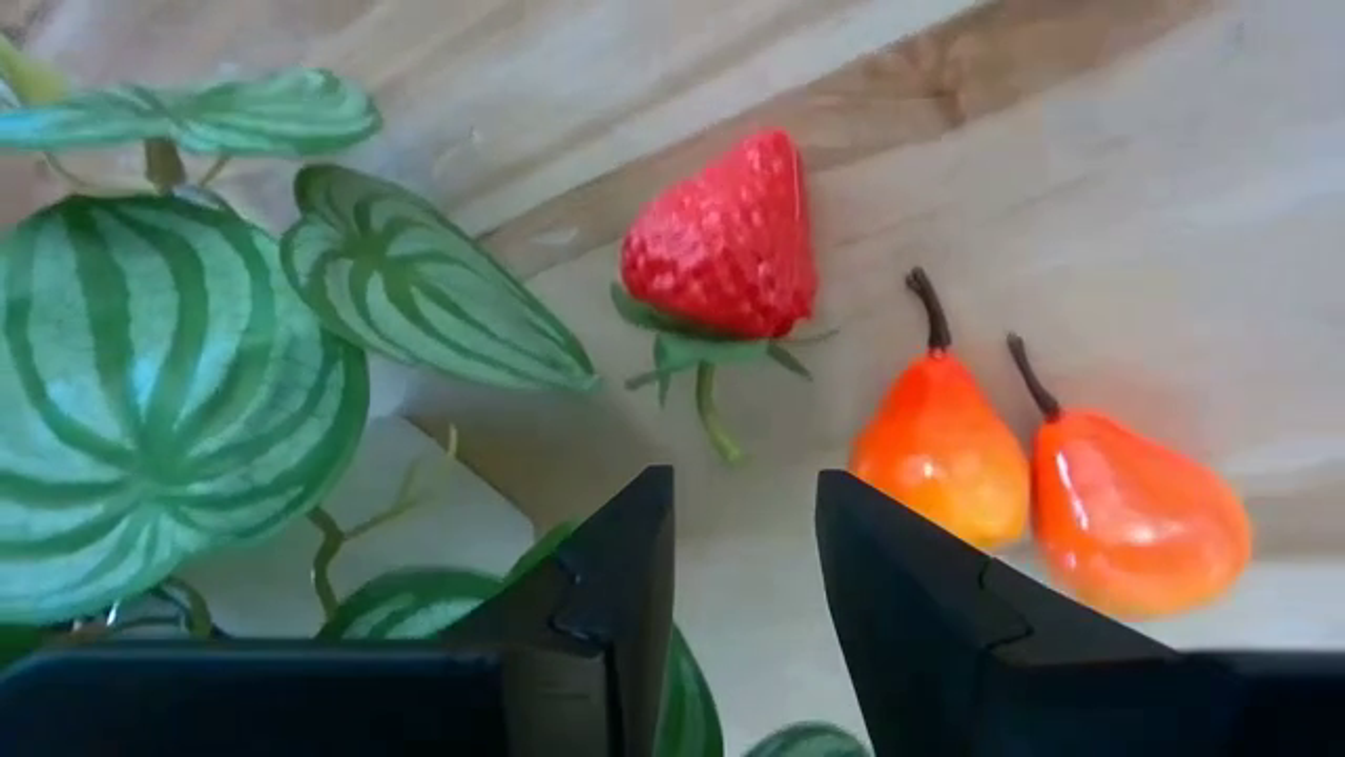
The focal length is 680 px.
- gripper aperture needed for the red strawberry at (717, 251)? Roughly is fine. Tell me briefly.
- Best guess: 3 cm.
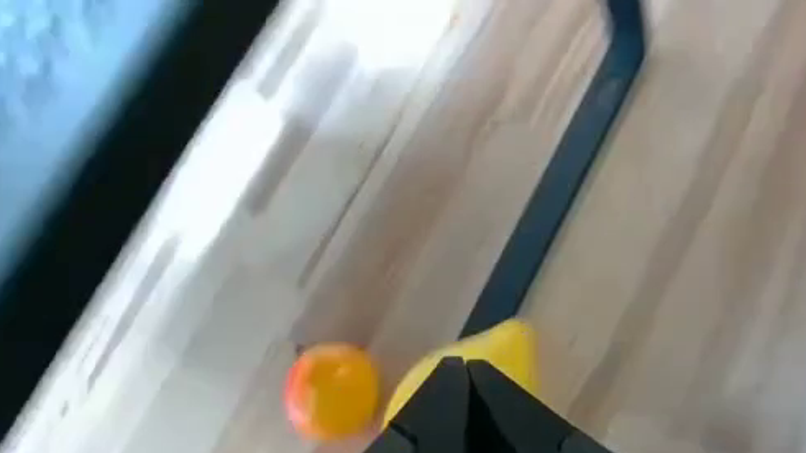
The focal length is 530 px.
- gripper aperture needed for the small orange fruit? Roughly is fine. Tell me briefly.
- Best guess: 3 cm.
